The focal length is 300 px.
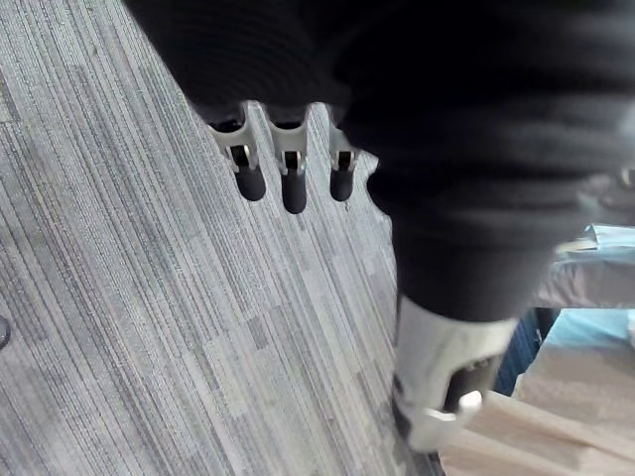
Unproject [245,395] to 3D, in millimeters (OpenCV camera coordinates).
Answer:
(-175, 324, 659)

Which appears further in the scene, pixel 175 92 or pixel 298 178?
pixel 175 92

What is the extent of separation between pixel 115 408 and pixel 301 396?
1.295 feet

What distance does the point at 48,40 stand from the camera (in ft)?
1.698

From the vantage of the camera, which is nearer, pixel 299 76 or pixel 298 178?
pixel 299 76

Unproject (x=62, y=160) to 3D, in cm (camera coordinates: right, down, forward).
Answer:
(-44.6, -14.8, 50.9)

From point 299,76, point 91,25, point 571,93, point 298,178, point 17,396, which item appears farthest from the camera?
point 91,25

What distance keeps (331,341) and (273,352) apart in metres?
0.189

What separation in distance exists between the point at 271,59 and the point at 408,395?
0.084 metres

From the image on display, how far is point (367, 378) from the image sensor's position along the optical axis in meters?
0.904

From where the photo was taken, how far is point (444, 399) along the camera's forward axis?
7.0 cm

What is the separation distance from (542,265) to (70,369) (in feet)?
2.109

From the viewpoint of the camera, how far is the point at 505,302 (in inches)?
2.48

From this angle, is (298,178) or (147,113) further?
(147,113)

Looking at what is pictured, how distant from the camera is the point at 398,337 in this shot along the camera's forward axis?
0.078 metres

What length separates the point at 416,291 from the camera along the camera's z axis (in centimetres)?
6.9

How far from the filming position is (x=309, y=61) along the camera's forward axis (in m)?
0.061

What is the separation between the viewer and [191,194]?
0.644 metres

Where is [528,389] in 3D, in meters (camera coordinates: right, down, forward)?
(0.570, 0.399, 0.847)

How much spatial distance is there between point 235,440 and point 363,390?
39.7cm

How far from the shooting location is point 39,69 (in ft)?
1.653

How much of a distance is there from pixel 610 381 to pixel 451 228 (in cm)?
110.0

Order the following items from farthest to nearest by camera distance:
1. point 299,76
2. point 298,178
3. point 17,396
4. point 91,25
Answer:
point 91,25 → point 17,396 → point 298,178 → point 299,76
